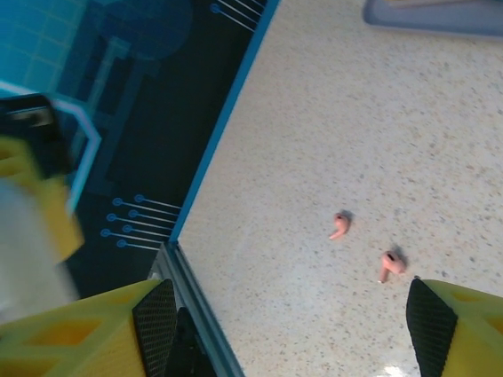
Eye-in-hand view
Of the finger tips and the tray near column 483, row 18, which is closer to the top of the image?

the tray near column 483, row 18

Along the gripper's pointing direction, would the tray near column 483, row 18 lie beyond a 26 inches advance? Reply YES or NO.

NO

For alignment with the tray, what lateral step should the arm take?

right: 7.1 inches

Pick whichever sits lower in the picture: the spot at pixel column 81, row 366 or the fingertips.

the spot at pixel column 81, row 366

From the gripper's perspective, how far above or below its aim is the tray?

up: 2.2 inches

